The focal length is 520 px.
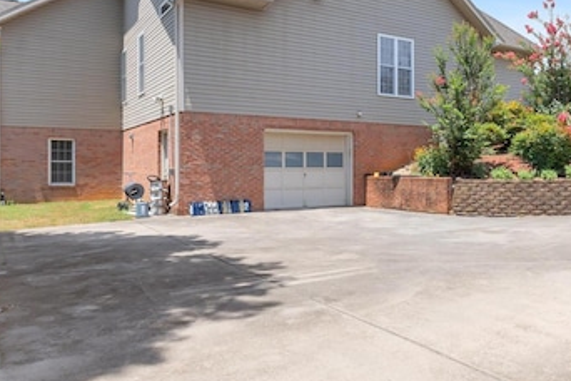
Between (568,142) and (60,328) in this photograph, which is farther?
(568,142)

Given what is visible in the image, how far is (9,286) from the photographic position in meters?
6.92

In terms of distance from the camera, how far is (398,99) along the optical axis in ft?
57.7

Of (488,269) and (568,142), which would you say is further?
(568,142)

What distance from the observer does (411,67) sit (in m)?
17.8

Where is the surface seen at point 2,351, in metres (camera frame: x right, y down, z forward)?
(-2.34, 1.33, 4.64)

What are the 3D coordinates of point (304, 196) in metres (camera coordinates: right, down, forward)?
(0.65, 0.15, 16.45)

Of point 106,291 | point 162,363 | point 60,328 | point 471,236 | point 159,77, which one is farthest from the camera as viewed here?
point 159,77

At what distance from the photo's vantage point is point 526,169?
540 inches

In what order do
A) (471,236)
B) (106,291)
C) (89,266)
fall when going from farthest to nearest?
(471,236), (89,266), (106,291)

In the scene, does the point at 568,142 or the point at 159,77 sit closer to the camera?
the point at 568,142

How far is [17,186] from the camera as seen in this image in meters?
18.5

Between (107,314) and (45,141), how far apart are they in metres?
15.1

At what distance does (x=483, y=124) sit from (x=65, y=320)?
11841mm

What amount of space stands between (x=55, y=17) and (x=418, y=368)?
1898cm

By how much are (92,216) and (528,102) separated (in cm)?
1319

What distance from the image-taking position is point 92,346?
4.65m

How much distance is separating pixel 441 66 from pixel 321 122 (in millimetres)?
4109

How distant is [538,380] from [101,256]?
6.97 metres

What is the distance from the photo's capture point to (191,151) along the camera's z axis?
14371 millimetres

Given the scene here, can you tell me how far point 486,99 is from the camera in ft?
46.1

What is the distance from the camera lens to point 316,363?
4059mm

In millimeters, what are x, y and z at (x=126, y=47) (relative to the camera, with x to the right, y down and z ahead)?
(-5717, -5215, 19104)
